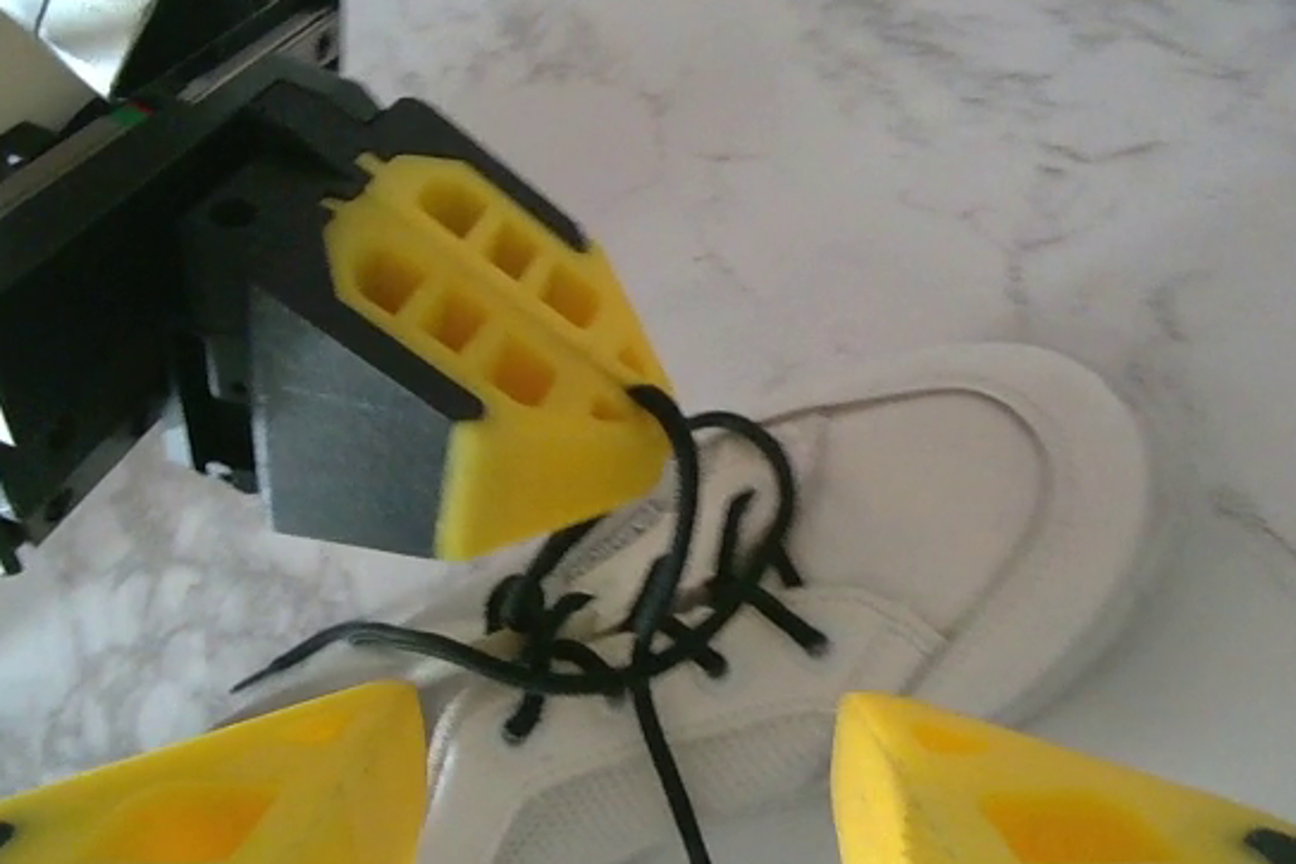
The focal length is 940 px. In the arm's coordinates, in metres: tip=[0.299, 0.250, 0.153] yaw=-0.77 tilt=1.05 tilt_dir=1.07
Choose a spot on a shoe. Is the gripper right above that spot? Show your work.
Shoe: at (912, 485)
Where the gripper would land: (905, 853)
Gap right in the image ≈ 0.020 m
Gap up in the image ≈ 0.061 m
Image right, in the arm's axes = (cos(yaw), sin(yaw)) = (cos(-0.77), sin(-0.77)) = (0.718, -0.696)
Image up, in the arm's axes = (-sin(yaw), cos(yaw)) = (0.696, 0.718)
Move = gap right · image right + gap up · image up = 0.020 · (0.718, -0.696) + 0.061 · (0.696, 0.718) = (0.057, 0.030) m
New position = tip + move = (0.299, 0.250) + (0.057, 0.030) = (0.356, 0.280) m
Length of the move = √(0.057² + 0.030²) = 0.064 m
Lined up (within 0.02 m)? 0.064 ≥ 0.02, so no
